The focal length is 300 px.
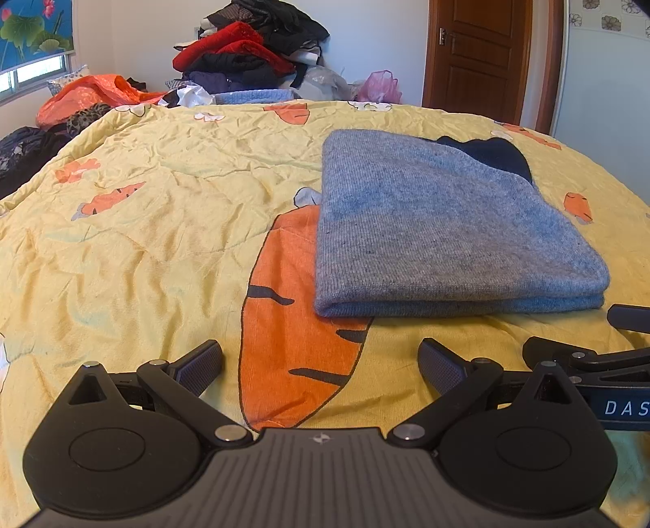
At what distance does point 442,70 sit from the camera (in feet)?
5.866

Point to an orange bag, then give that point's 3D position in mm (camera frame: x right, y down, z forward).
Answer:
[89, 96], at (-692, -528, 601)

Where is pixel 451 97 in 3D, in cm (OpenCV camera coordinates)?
(101.9, -134.3, 190.9)

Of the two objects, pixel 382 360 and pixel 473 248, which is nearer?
pixel 382 360

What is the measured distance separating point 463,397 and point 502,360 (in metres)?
0.090

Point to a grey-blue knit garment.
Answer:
[439,228]

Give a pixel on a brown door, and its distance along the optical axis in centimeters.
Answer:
(477, 53), 164.5 centimeters

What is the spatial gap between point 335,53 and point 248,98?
60.77 inches

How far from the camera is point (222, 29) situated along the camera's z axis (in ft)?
4.223

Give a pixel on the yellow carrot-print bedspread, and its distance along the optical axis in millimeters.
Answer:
(142, 228), 230 millimeters

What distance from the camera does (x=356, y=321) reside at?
6.32 inches

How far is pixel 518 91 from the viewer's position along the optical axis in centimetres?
176.9

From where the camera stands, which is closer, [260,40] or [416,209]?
[416,209]

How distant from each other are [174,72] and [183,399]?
2729 millimetres

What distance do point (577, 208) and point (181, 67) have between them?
1968 millimetres

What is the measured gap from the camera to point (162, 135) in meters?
0.443

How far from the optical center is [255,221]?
0.234 metres

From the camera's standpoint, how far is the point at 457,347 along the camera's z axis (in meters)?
0.146

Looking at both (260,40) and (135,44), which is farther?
(135,44)

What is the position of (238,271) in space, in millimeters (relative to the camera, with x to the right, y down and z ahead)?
(-52, 0, 190)

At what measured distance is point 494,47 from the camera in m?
1.580

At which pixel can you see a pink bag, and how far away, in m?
(380, 87), 1.710 m
